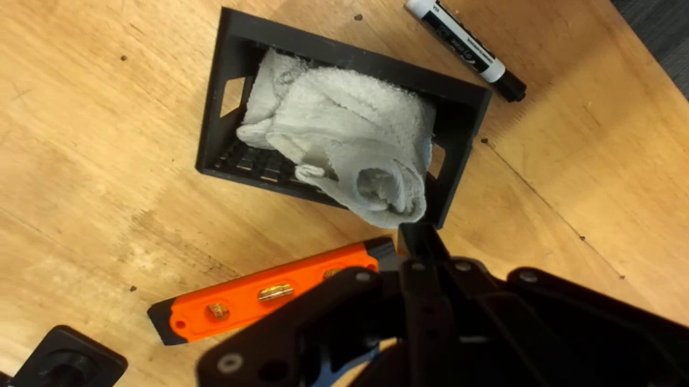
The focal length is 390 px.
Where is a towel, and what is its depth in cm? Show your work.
Pixel: (350, 113)
Opposite edges: (323, 192), (364, 74)
Size in the image = √((364 − 323)² + (192 − 74)²) = 125 px
True size ≈ 6.1 cm
Depth = focal length × true size ÷ size in the image = 390 × 6.1 ÷ 125 = 19.0 cm
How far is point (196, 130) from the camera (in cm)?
31.8
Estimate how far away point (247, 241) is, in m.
0.35
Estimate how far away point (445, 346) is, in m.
0.08
